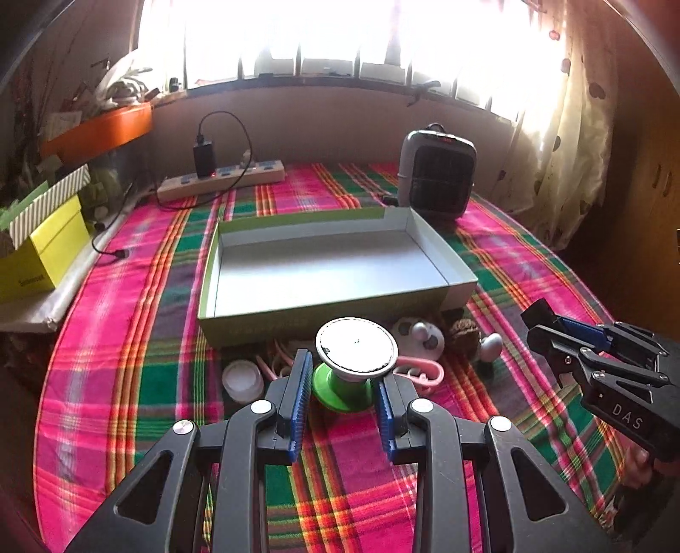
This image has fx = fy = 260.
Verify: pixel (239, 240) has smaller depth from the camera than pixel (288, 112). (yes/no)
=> Yes
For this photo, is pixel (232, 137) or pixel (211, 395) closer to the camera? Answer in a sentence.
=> Pixel (211, 395) is in front.
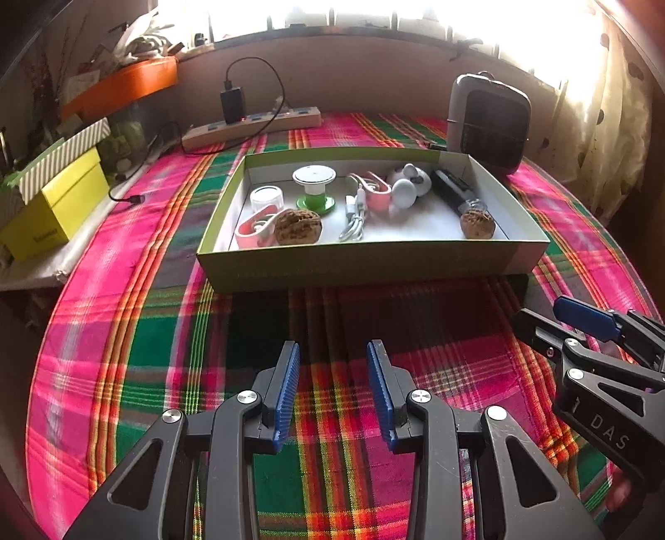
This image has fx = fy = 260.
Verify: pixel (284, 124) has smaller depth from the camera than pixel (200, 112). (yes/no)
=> Yes
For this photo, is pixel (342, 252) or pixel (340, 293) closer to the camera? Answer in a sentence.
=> Pixel (342, 252) is in front.
